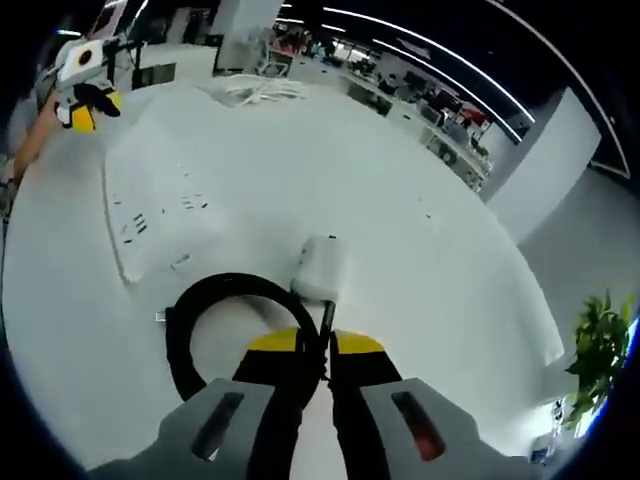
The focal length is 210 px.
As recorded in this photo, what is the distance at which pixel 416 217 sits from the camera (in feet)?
1.127

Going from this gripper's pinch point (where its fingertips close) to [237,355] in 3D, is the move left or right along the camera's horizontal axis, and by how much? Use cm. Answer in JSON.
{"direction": "left", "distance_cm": 6.4}

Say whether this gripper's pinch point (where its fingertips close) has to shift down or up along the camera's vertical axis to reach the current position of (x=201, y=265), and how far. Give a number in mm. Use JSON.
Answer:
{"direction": "up", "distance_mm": 36}

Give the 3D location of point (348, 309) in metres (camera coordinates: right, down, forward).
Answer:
(0.028, 0.061, 0.179)

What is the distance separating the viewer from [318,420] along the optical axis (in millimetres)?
106

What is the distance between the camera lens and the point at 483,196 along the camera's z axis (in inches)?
82.61

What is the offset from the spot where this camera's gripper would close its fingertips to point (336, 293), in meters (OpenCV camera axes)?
(0.002, -0.019, 0.014)

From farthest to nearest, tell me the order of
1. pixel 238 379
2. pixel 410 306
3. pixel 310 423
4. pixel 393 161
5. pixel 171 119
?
pixel 393 161, pixel 171 119, pixel 410 306, pixel 310 423, pixel 238 379

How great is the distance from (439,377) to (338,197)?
0.254 meters

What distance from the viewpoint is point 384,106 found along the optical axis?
95.11 inches

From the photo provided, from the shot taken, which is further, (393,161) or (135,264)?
(393,161)

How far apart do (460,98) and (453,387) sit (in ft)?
16.175

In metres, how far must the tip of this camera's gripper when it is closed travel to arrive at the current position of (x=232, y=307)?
0.073

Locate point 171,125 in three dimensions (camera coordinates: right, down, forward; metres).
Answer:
(-0.236, -0.187, 0.245)

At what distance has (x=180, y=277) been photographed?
137 mm

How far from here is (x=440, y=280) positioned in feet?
0.862

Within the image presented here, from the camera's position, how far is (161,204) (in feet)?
0.459

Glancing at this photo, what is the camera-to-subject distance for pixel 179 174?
197 millimetres

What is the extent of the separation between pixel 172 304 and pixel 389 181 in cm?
39.5

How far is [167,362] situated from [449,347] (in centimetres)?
27.8

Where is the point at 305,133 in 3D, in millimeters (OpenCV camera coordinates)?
(-23, -209, 375)

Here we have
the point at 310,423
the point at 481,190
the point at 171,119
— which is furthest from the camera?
the point at 481,190

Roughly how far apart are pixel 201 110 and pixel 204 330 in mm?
389

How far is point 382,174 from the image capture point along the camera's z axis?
39.2 centimetres

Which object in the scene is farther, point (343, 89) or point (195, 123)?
point (343, 89)

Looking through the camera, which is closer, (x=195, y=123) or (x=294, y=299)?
(x=294, y=299)

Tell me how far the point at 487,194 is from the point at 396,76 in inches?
130.76
